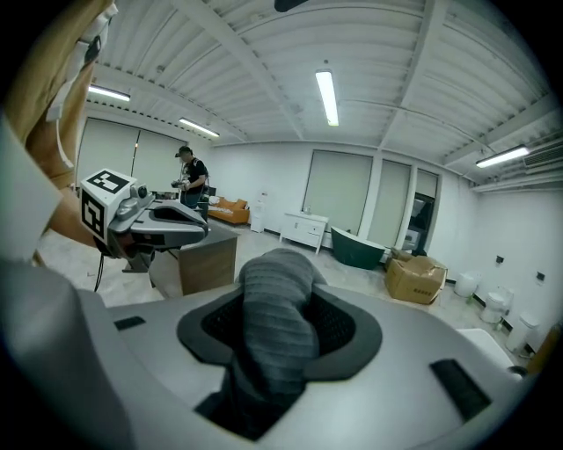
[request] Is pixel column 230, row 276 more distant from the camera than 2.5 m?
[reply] Nope.
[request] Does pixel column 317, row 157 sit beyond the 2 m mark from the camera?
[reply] Yep.
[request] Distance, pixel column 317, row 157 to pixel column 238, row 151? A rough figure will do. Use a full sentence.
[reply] Measured point to point, pixel column 317, row 157 and pixel column 238, row 151 are 2.7 m apart.
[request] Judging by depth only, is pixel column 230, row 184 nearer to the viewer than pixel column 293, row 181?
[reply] Nope.
